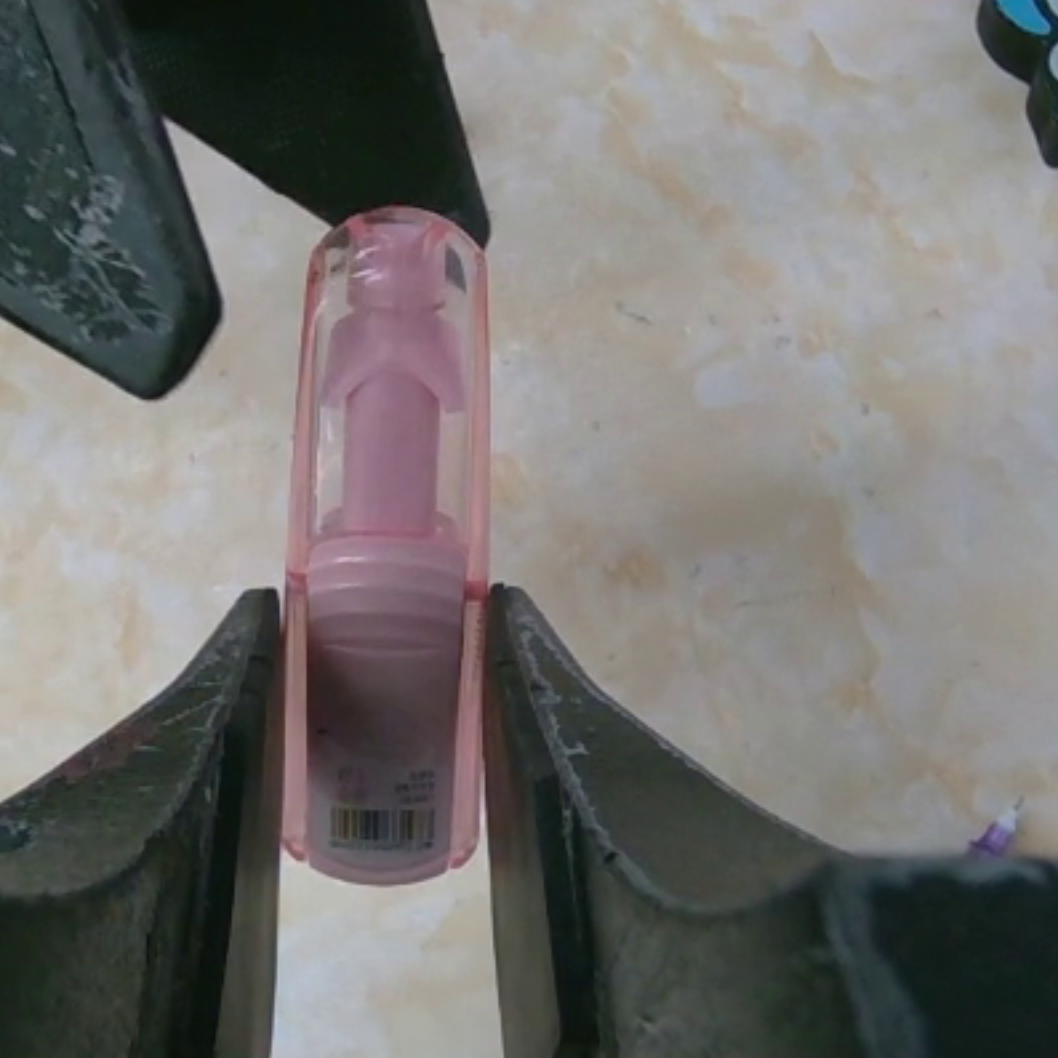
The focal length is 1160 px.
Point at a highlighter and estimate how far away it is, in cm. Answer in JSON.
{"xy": [387, 451], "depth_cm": 13.4}
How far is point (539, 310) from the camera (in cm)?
33.1
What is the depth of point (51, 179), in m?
0.102
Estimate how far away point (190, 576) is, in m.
0.334
